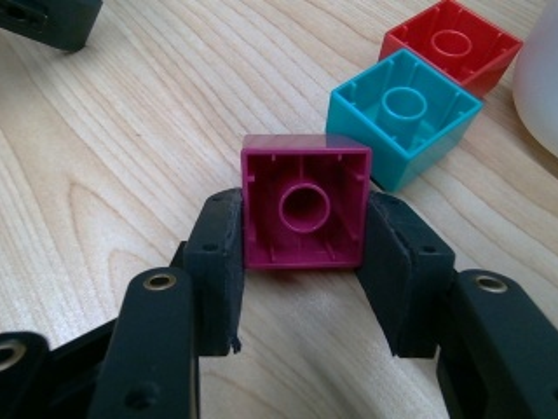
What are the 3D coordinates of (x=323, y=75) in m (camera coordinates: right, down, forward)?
(0.017, -0.052, 0.148)

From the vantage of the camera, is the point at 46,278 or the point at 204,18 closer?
the point at 46,278

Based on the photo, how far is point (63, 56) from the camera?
155 millimetres

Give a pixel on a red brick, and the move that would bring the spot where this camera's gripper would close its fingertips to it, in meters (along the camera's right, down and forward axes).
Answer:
[450, 42], offset (0.051, -0.062, 0.014)

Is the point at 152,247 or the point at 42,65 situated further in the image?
the point at 42,65

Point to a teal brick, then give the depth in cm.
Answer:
[403, 114], 11.9 cm

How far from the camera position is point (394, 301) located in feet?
0.249

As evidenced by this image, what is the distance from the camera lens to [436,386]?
0.314 feet

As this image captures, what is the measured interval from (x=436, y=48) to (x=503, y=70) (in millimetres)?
24

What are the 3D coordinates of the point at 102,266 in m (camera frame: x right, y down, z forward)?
(-0.053, 0.017, 0.112)

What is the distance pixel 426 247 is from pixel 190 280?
0.044 m

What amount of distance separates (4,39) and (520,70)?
0.663 feet

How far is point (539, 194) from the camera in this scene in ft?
0.400

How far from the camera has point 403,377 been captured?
97 mm

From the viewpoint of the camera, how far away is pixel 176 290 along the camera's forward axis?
0.065m

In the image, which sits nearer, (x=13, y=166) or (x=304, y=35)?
(x=13, y=166)

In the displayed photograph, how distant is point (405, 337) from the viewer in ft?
0.246

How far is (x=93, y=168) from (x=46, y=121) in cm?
3.2

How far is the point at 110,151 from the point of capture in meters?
0.132
